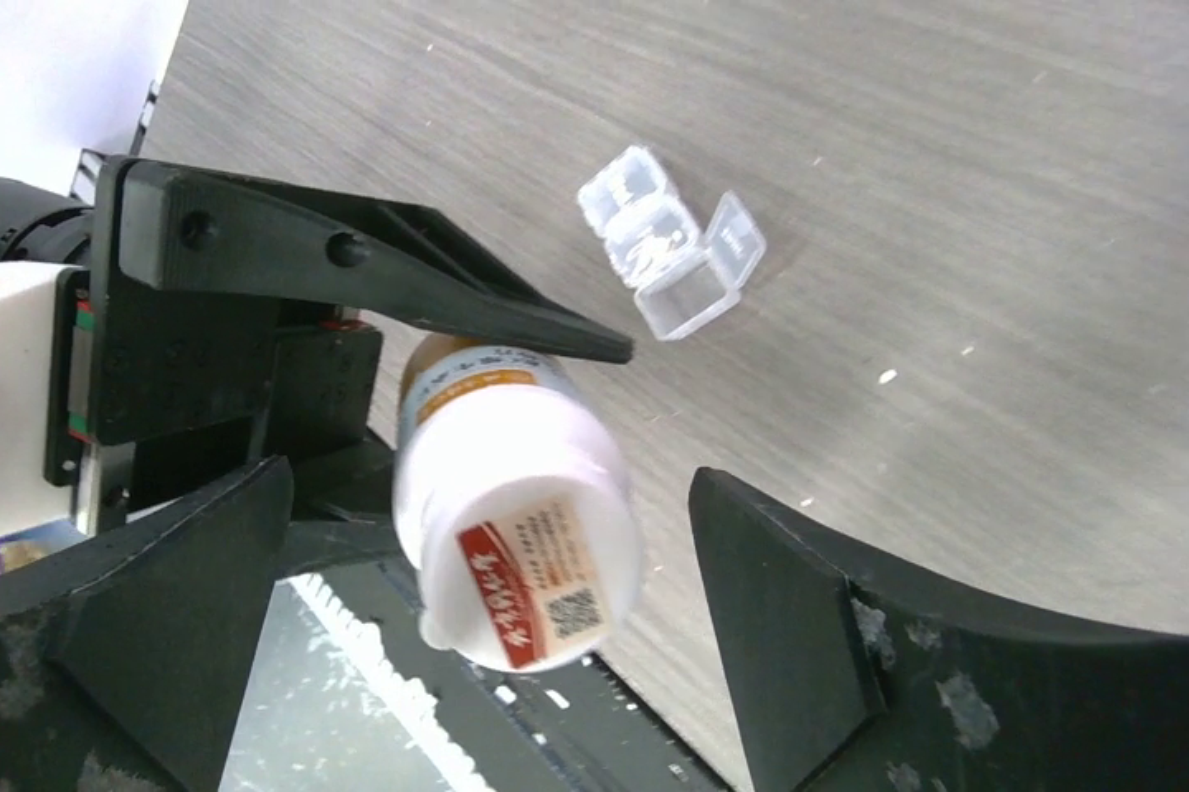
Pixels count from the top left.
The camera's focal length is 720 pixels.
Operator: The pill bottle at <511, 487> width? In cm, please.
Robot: 4.9 centimeters
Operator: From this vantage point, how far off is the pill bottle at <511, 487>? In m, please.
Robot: 0.124 meters
